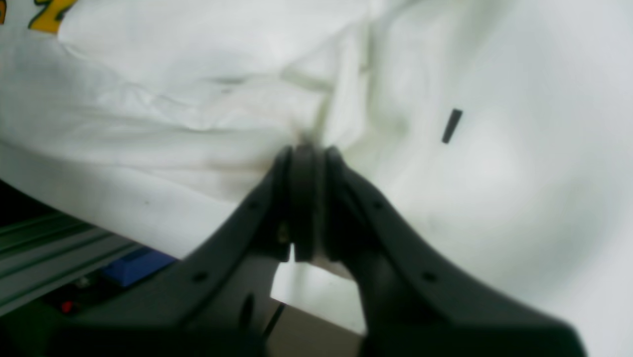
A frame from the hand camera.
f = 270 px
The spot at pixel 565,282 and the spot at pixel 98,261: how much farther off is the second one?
15.6 cm.

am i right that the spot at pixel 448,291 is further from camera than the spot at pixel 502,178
No.

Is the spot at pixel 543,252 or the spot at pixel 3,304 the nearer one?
The spot at pixel 543,252.

